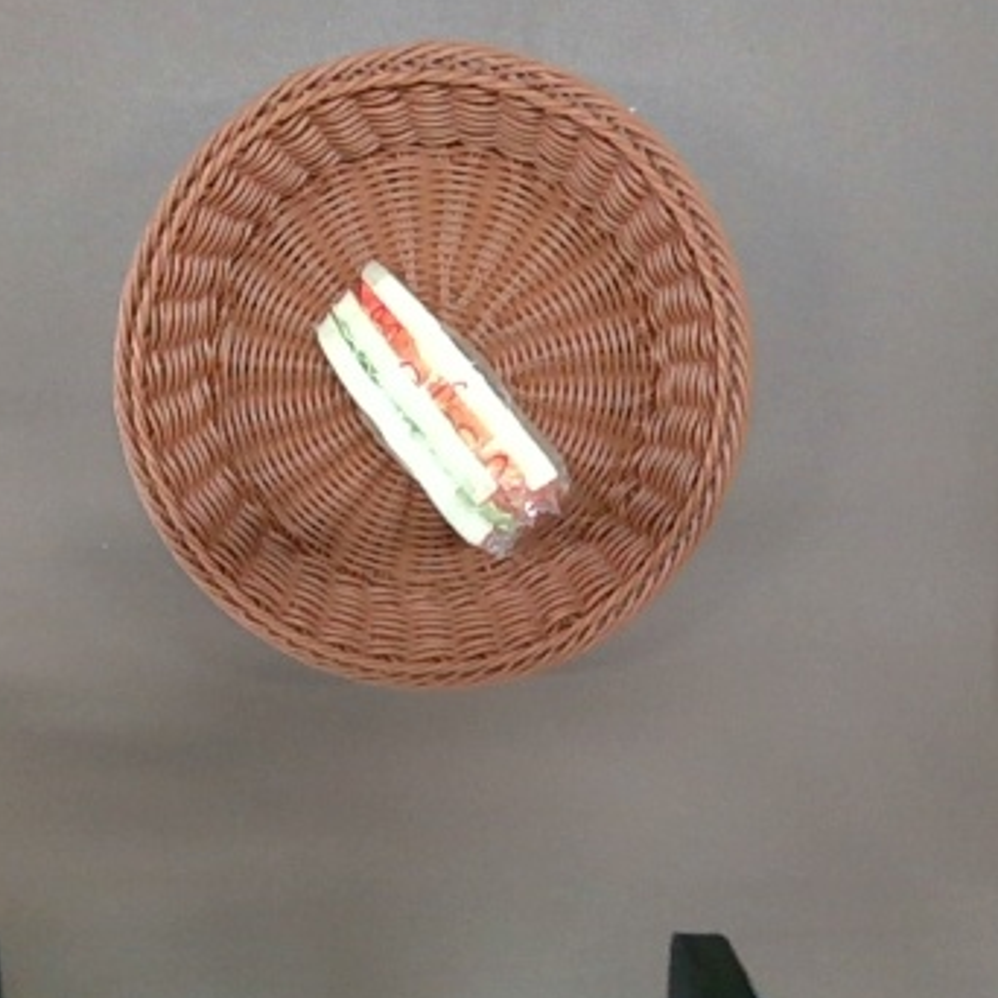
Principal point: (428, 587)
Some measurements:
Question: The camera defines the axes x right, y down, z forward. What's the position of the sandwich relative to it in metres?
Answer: (0.006, -0.075, 0.484)

